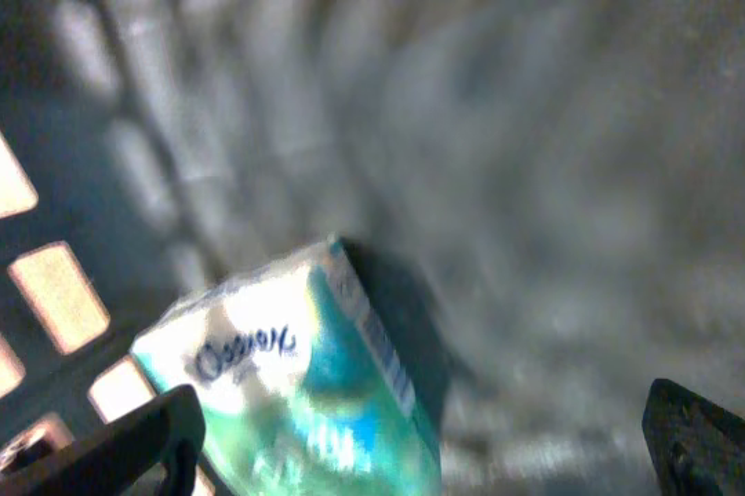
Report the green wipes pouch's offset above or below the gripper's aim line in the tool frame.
up: 7 mm
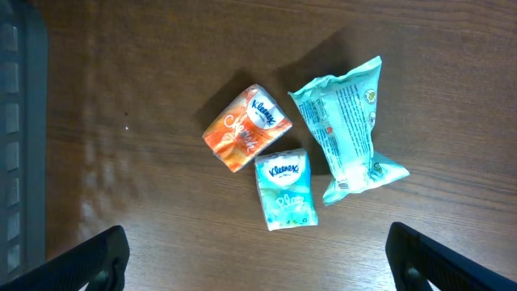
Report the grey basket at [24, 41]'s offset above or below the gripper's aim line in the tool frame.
up: 52 mm
